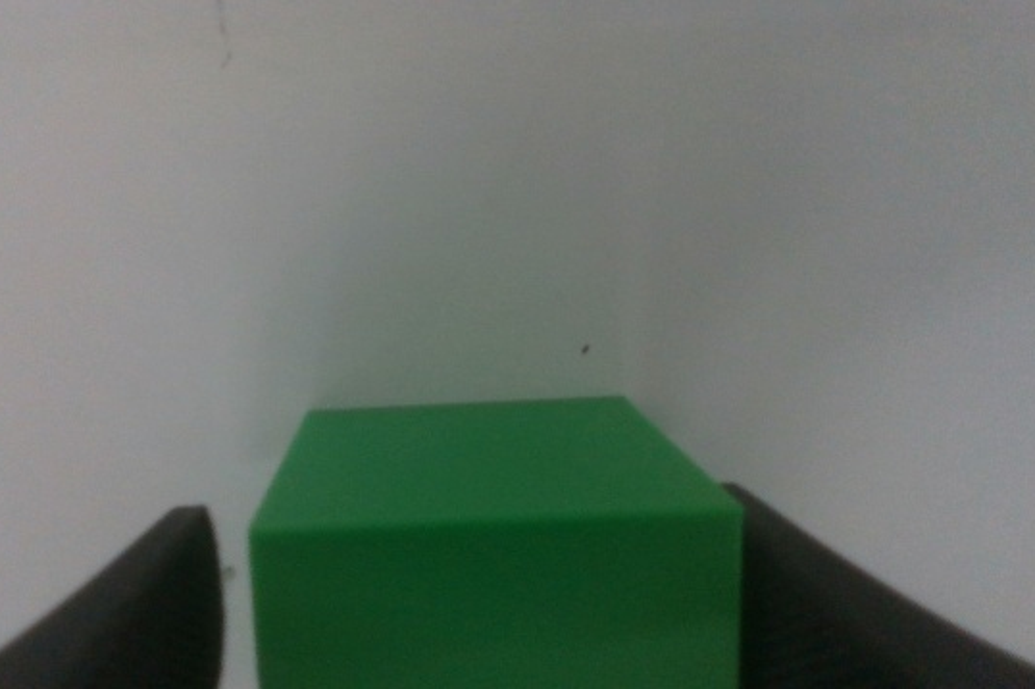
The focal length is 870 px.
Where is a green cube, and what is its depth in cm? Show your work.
Position in the image: (497, 541)
Opposite edges: (251, 543), (739, 543)
Size in pixels = 739 - 251 = 488 px
Actual size ≈ 5.6 cm
Distance from the camera = focal length · actual size / size in pixels = 870 · 5.6 / 488 = 10.0 cm
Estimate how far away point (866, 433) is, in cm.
14.5
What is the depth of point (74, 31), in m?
0.13
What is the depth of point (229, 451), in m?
0.14
